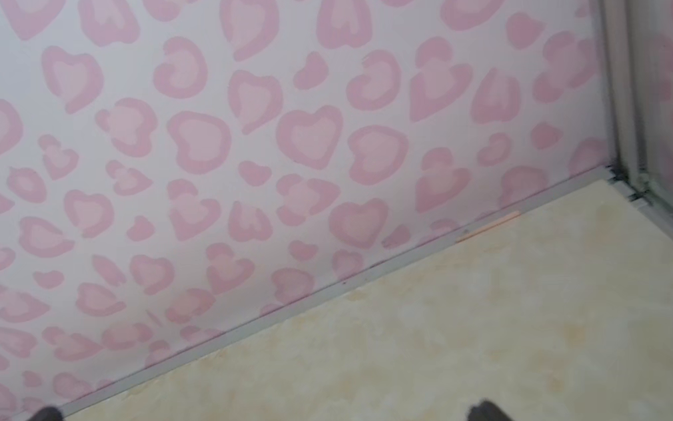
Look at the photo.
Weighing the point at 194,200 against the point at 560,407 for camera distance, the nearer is the point at 560,407.
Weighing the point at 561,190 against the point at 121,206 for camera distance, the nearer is the point at 121,206.
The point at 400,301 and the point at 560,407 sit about 6.7 inches from each other.
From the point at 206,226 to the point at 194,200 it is 1.4 inches.
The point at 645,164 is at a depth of 21.4 inches.
